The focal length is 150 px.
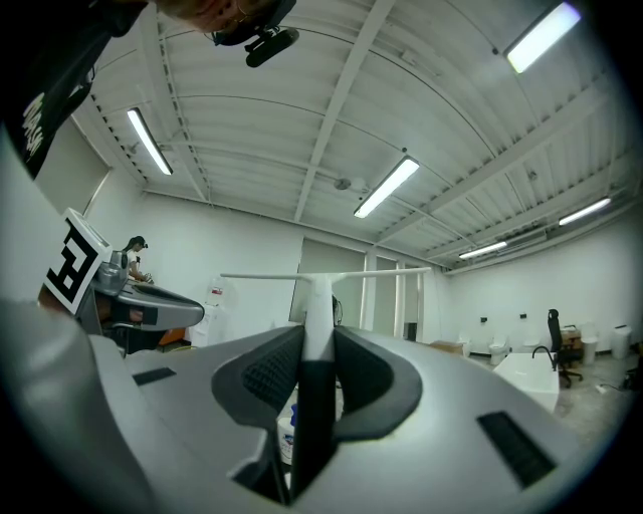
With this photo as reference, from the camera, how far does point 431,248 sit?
3529 millimetres

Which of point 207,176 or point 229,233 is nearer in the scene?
point 207,176

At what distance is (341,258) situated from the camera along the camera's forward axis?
333.0 centimetres

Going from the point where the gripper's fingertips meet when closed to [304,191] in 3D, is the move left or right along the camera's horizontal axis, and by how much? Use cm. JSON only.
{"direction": "left", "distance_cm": 24.7}

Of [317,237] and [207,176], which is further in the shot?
[317,237]

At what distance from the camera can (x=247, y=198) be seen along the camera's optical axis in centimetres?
262.3

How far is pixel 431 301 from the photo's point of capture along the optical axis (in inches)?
139.21

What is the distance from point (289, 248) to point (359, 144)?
212.6 centimetres

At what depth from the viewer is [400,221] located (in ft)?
8.799

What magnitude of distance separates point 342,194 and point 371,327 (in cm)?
268.7

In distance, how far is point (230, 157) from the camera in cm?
170.4

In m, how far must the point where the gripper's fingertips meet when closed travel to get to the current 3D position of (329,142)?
1.868

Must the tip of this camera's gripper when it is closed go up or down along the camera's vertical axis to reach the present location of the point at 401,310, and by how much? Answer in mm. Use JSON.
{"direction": "down", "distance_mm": 1323}

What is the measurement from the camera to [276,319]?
2454 millimetres

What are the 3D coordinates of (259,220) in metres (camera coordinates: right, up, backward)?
(-1.283, 0.684, -2.902)

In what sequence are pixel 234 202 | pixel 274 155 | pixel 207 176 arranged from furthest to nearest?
pixel 234 202
pixel 207 176
pixel 274 155

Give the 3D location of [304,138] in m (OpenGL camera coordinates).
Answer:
(-0.200, 1.295, -1.437)

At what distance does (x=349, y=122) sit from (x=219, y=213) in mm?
2836

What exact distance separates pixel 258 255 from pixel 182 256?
1.540 metres

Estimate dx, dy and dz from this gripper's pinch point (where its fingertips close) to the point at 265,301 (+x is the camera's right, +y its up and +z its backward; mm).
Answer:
(-997, -789, -2390)

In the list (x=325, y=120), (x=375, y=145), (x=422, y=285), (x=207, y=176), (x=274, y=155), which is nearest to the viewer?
(x=325, y=120)

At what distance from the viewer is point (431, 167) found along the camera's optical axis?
146.4 centimetres

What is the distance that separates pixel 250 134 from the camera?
138.3 cm

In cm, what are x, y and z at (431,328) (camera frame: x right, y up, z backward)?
(292.3, -201.9, -330.1)

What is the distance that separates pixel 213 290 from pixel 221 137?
214.3 centimetres

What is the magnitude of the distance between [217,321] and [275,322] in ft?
3.178
